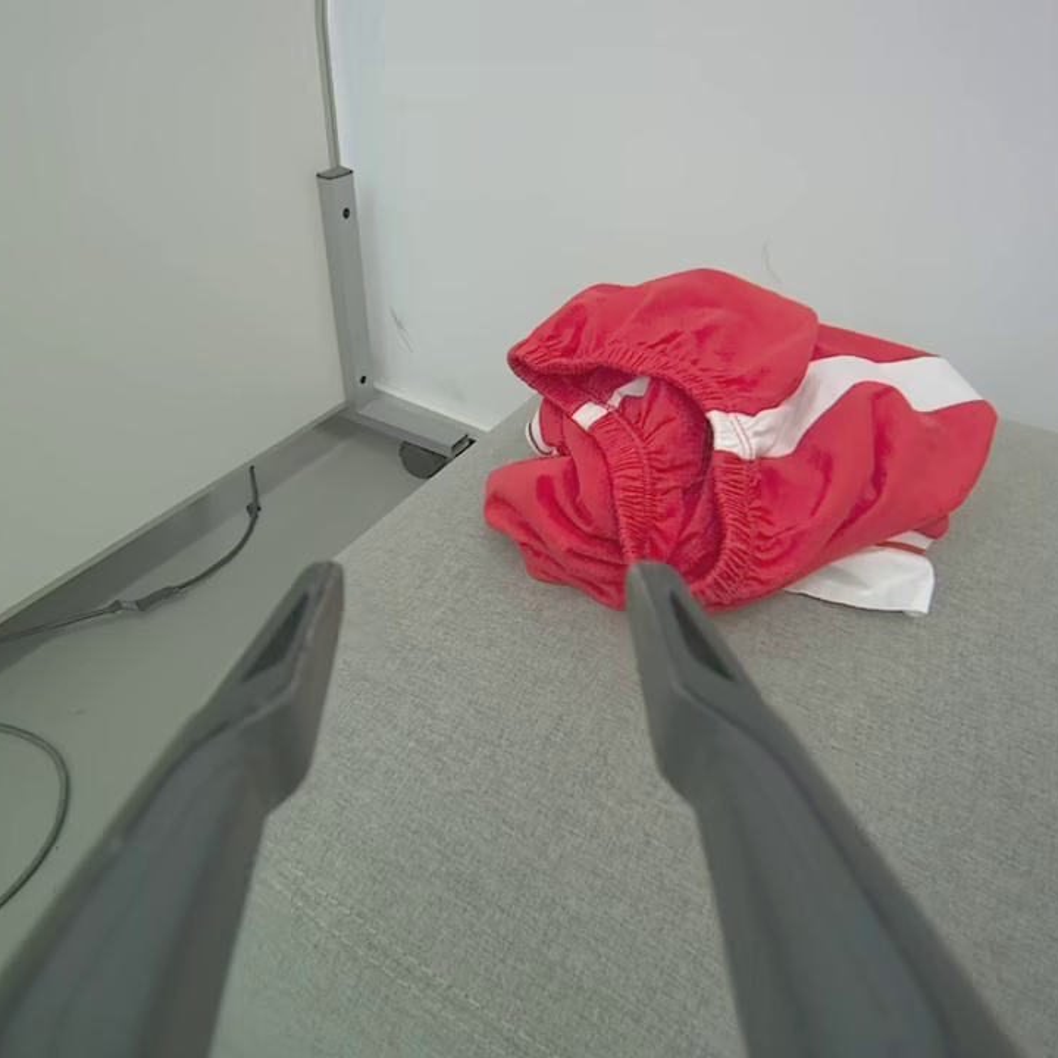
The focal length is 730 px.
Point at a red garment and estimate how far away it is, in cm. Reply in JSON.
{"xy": [763, 443], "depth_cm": 30.0}
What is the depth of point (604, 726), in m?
0.277
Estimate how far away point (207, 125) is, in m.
0.672
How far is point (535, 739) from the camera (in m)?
0.277
